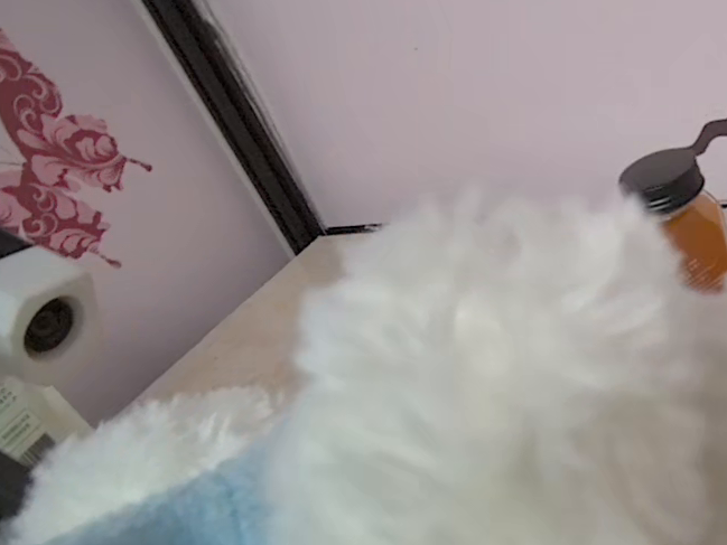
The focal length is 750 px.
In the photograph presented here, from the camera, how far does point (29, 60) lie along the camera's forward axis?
77.3cm

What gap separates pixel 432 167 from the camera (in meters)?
0.752

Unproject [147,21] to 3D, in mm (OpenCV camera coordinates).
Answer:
(-181, -210, 837)

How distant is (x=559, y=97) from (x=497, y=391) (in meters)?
0.589

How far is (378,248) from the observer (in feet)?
0.282

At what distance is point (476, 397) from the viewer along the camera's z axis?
0.071m

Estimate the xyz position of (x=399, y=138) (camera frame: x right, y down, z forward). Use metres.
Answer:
(0.041, -0.116, 0.763)

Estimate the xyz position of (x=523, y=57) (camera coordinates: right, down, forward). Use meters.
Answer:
(0.132, -0.162, 0.627)

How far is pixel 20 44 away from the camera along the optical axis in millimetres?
772

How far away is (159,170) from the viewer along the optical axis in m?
0.835

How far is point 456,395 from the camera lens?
72mm

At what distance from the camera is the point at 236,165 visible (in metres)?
0.884

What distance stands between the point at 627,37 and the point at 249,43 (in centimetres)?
40.2

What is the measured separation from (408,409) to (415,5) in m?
0.642

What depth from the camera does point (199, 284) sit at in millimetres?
849

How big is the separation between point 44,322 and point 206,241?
573 mm
